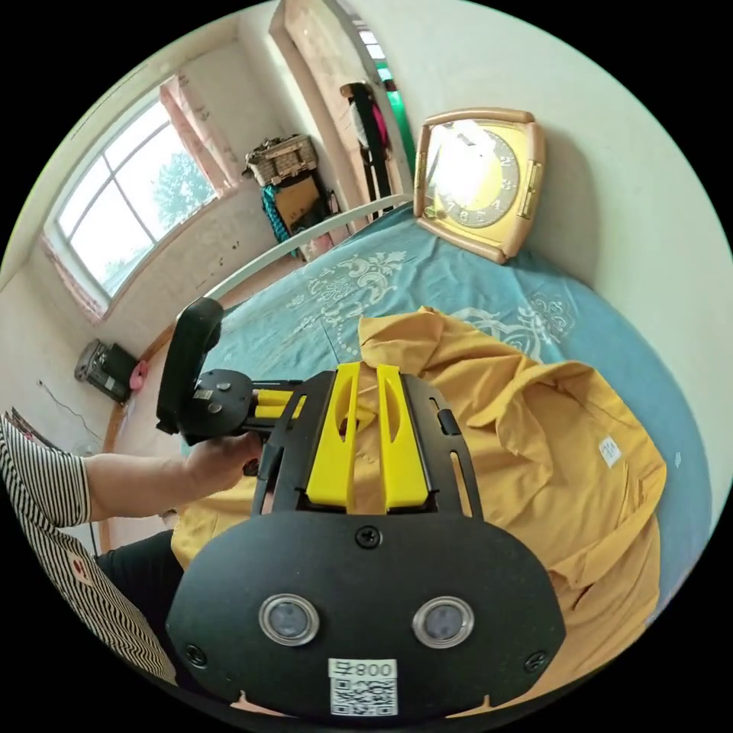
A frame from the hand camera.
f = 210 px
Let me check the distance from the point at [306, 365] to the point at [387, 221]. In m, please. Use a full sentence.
The Euclidean distance from the point at [306, 365] to the point at [387, 221] measures 0.61 m.
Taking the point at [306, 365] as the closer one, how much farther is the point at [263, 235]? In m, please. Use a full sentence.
From the viewpoint, the point at [263, 235] is farther than the point at [306, 365] by approximately 1.91 m.
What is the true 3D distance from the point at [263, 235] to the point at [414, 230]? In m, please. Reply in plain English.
Straight-line distance, the point at [263, 235] to the point at [414, 230]: 2.66 m.
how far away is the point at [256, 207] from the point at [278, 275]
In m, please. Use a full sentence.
The Euclidean distance from the point at [278, 275] to the point at [256, 207] measures 1.09 m.
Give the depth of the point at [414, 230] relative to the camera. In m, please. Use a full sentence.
The camera is separated from the point at [414, 230] by 0.60 m.
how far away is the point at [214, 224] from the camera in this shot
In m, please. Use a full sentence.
Along the camera's viewing axis, the point at [214, 224] is 1.92 m out.
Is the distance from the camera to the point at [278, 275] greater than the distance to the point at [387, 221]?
yes
